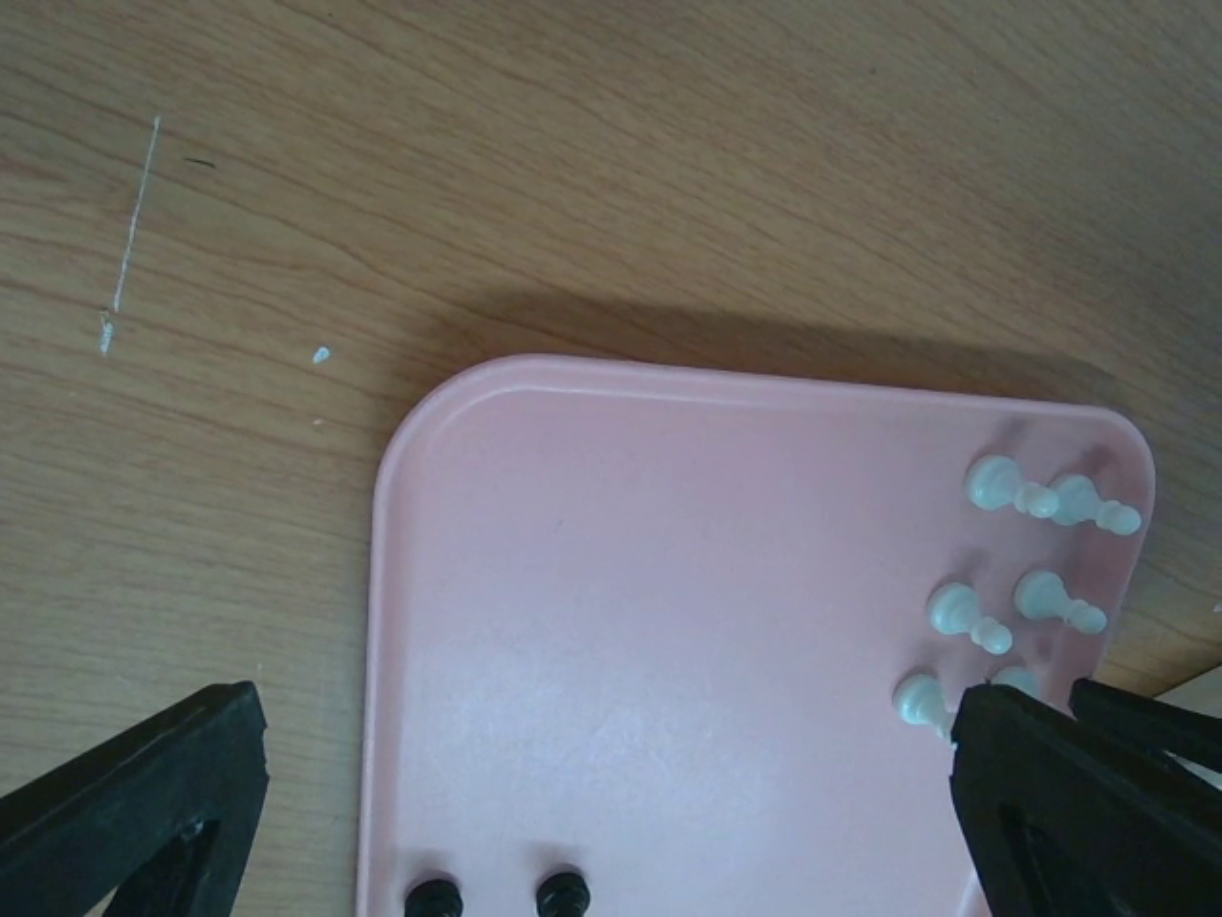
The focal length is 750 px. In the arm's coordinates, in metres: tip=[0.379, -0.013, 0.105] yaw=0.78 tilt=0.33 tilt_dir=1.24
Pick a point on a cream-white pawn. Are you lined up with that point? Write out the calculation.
Cream-white pawn: at (995, 486)
Where the gripper would land: (501, 504)
Error right in the picture ~ 0.137 m
Error up in the picture ~ -0.006 m, after correcting for the viewing angle (in raw pixels, the point is above the landing spot)
Picture right, in the arm's axes = (cos(yaw), sin(yaw)) = (cos(0.78), sin(0.78)) = (0.711, 0.703)
Picture up, in the arm's axes = (-sin(yaw), cos(yaw)) = (-0.703, 0.711)
Move = error right * picture right + error up * picture up = 0.137 * (0.711, 0.703) + (-0.006) * (-0.703, 0.711) = (0.102, 0.092) m
Goal = tip + move = (0.379, -0.013) + (0.102, 0.092) = (0.481, 0.079) m
Length of the move = sqrt(0.102**2 + 0.092**2) = 0.137 m
Lined up (within 0.02 m)? 0.137 >= 0.02, so no
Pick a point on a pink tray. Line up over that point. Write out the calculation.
Pink tray: at (655, 577)
Where the gripper would land: (501, 504)
Error right in the picture ~ 0.040 m
Error up in the picture ~ -0.024 m
Picture right, in the arm's axes = (cos(yaw), sin(yaw)) = (cos(0.78), sin(0.78)) = (0.711, 0.703)
Picture up, in the arm's axes = (-sin(yaw), cos(yaw)) = (-0.703, 0.711)
Move = error right * picture right + error up * picture up = 0.040 * (0.711, 0.703) + (-0.024) * (-0.703, 0.711) = (0.045, 0.011) m
Goal = tip + move = (0.379, -0.013) + (0.045, 0.011) = (0.424, -0.002) m
Length of the move = sqrt(0.045**2 + 0.011**2) = 0.046 m
Lined up before the move (within 0.02 m)? 0.046 >= 0.02, so no
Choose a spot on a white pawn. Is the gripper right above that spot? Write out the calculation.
White pawn: at (951, 610)
Where the gripper would land: (501, 504)
Error right in the picture ~ 0.130 m
Error up in the picture ~ -0.044 m
Picture right, in the arm's axes = (cos(yaw), sin(yaw)) = (cos(0.78), sin(0.78)) = (0.711, 0.703)
Picture up, in the arm's axes = (-sin(yaw), cos(yaw)) = (-0.703, 0.711)
Move = error right * picture right + error up * picture up = 0.130 * (0.711, 0.703) + (-0.044) * (-0.703, 0.711) = (0.123, 0.060) m
Goal = tip + move = (0.379, -0.013) + (0.123, 0.060) = (0.502, 0.047) m
Length of the move = sqrt(0.123**2 + 0.060**2) = 0.137 m
Lined up (within 0.02 m)? 0.137 >= 0.02, so no
